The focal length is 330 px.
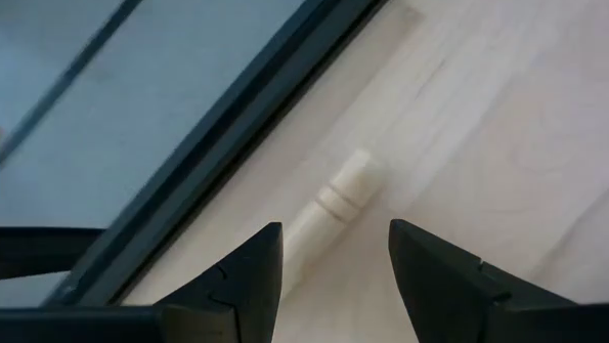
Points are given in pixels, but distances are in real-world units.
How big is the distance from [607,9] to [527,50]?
3.1 centimetres

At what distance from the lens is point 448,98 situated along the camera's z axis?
135 millimetres

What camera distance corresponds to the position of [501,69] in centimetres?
13.3

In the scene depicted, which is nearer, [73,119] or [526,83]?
[526,83]

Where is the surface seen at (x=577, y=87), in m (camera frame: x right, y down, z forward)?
(0.104, -0.032, 0.126)

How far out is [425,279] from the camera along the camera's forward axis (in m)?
0.081

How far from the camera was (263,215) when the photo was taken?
0.470ft

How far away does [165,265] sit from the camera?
149 mm

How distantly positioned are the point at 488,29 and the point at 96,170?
111.9 centimetres

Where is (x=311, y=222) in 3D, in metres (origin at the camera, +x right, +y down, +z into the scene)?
(0.003, 0.021, 0.134)

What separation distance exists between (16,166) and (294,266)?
52.50 inches

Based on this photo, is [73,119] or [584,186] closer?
[584,186]

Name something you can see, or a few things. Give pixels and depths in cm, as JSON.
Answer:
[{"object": "pale wooden handle", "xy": [330, 208], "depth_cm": 13.4}]

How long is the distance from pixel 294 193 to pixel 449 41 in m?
0.091

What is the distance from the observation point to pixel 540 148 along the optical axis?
12.5 centimetres

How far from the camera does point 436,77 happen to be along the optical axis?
0.137 meters

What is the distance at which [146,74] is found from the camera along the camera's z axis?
990 mm

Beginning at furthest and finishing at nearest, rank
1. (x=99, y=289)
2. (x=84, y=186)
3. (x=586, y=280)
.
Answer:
(x=84, y=186), (x=99, y=289), (x=586, y=280)
